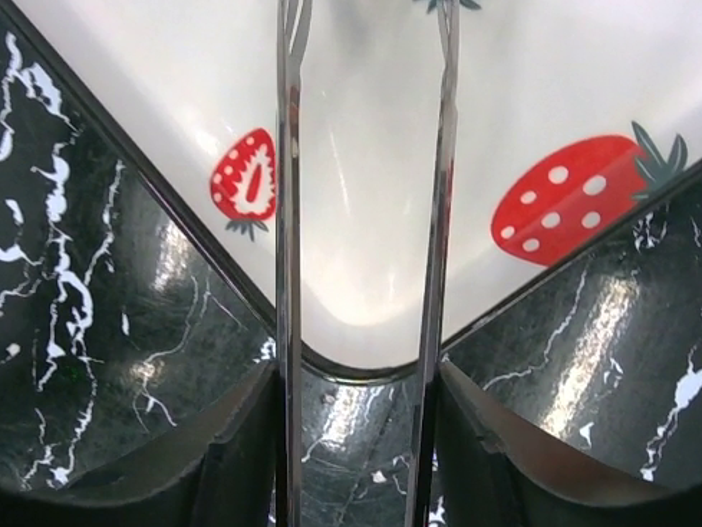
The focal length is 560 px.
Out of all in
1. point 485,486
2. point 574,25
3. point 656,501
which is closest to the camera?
point 656,501

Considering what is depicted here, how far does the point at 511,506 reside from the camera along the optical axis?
2.78 inches

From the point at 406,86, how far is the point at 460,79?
21 millimetres

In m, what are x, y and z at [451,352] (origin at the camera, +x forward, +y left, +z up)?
(0.257, -0.046, -0.041)

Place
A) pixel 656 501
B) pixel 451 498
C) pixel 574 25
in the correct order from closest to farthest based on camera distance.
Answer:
1. pixel 656 501
2. pixel 451 498
3. pixel 574 25

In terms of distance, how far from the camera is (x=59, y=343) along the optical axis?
10.61 inches

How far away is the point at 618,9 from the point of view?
8.54 inches

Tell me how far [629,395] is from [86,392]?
261 millimetres

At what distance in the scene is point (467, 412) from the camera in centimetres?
10.2

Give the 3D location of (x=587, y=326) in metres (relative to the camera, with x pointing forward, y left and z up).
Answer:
(0.250, -0.107, -0.029)

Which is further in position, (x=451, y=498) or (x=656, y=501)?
(x=451, y=498)

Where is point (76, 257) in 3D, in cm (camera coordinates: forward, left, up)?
(25.9, 12.5, 0.2)

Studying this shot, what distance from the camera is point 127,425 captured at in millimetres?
277

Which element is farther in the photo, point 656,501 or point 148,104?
point 148,104

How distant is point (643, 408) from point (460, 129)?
156 mm

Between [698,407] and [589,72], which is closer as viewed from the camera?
[589,72]

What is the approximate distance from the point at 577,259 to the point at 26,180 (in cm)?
24.0

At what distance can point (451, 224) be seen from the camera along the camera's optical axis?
0.239 metres

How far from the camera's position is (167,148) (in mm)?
237

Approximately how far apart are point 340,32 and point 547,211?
0.110 m

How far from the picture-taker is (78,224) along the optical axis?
0.838 ft

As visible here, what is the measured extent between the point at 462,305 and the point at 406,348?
0.030 metres

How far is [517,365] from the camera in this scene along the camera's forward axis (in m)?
0.256
